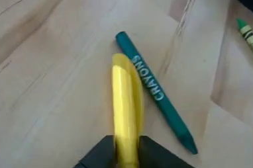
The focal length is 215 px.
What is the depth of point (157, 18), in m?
0.16
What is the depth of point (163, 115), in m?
0.13
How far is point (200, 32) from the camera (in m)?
0.17
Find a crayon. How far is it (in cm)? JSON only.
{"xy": [156, 91], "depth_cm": 12.2}
